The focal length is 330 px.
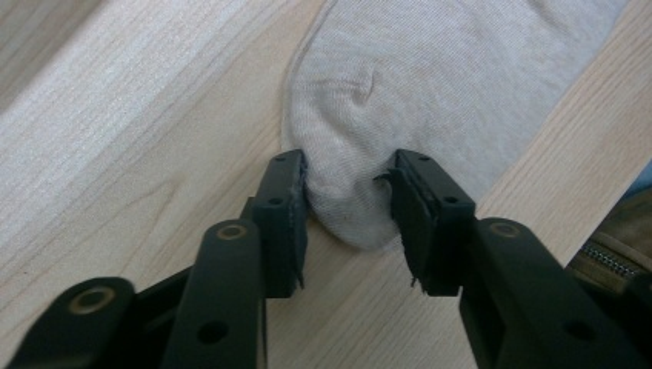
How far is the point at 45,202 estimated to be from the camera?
9.9 cm

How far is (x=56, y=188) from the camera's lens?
9.9 centimetres

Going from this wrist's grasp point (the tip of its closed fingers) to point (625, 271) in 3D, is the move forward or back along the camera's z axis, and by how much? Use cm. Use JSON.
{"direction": "forward", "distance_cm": 5.1}

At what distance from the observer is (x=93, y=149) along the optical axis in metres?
0.100

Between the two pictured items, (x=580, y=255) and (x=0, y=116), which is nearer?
(x=0, y=116)

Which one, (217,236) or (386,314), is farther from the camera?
(386,314)

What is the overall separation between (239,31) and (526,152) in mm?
107

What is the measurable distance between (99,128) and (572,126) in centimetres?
16.1

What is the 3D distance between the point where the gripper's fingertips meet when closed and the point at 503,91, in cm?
6.6

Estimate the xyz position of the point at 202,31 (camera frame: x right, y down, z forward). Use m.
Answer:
(-0.039, -0.048, 0.103)

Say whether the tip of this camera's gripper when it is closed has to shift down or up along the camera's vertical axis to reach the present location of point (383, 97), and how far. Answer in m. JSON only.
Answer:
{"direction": "up", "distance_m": 0.035}

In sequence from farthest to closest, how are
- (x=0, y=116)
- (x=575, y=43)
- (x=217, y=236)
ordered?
(x=575, y=43), (x=0, y=116), (x=217, y=236)

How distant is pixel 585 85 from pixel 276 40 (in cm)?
11.3

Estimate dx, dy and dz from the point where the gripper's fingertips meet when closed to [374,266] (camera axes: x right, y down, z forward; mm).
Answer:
(7, 20, 0)

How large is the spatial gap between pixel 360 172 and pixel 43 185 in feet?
0.309

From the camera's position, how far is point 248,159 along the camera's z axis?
10.7 centimetres

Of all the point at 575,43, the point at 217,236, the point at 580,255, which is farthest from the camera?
the point at 580,255

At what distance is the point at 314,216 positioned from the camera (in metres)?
0.100

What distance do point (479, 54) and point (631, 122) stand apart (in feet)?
0.221

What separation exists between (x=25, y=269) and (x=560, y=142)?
182 millimetres

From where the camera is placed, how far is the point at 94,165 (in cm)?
10.1

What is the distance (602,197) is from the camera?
12.4 centimetres

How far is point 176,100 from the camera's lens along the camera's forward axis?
4.05 inches

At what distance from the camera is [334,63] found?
10.7 centimetres

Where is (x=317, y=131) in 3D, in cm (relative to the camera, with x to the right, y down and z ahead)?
(-0.3, -1.7, 10.4)

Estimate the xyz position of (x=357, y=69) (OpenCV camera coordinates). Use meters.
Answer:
(0.010, -0.037, 0.106)

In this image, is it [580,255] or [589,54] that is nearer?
[589,54]
